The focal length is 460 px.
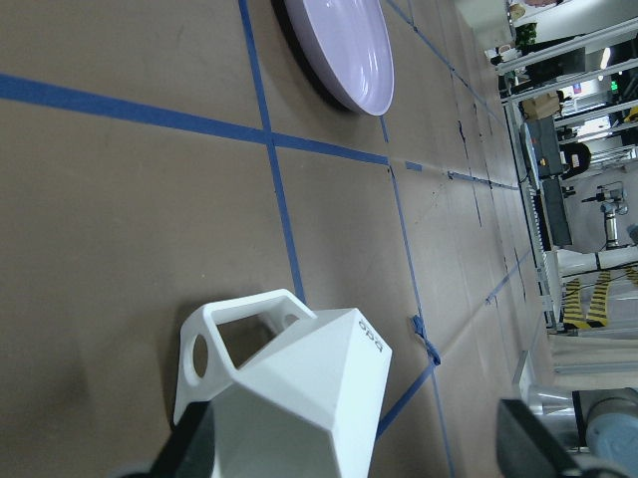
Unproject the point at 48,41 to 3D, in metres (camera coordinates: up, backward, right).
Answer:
(0.079, -0.185, -0.111)

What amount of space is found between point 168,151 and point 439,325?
43.7 cm

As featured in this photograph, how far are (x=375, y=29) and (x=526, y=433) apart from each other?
18.62 inches

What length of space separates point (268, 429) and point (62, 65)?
0.17m

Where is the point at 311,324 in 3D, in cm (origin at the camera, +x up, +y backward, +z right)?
(-4.5, -24.4, -0.6)

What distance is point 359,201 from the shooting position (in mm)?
430

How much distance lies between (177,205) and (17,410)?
11.2 cm

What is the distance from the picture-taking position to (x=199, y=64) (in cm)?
26.5

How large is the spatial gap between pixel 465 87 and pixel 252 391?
1078 millimetres

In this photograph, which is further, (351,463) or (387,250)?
(387,250)

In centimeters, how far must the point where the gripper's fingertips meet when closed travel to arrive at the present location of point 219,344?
6.9

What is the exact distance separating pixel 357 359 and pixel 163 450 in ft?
0.41

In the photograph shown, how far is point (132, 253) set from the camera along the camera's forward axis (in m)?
0.20

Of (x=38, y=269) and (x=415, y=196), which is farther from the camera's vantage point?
(x=415, y=196)

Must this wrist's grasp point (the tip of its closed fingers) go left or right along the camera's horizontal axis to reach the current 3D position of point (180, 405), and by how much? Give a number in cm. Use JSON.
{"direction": "left", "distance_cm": 7.4}

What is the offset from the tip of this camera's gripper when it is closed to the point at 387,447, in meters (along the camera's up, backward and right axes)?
(-0.118, -0.228, 0.042)

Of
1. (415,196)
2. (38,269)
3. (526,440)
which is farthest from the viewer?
(415,196)

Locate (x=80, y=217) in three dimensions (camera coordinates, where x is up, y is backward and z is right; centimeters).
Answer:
(0.8, -18.3, -9.7)

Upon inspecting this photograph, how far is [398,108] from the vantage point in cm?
59.0

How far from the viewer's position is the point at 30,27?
179 millimetres

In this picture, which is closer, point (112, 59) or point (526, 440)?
point (526, 440)

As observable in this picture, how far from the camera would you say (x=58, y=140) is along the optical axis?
0.18 metres

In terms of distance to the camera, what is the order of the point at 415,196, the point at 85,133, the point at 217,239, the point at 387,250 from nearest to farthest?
the point at 85,133 < the point at 217,239 < the point at 387,250 < the point at 415,196

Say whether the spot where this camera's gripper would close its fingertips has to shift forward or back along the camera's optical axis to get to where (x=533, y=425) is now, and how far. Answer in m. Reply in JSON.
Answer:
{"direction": "back", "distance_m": 0.034}

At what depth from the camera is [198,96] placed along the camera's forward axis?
0.26 metres

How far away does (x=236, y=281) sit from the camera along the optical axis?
0.26 metres

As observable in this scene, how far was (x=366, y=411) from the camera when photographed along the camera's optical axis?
8.37 inches
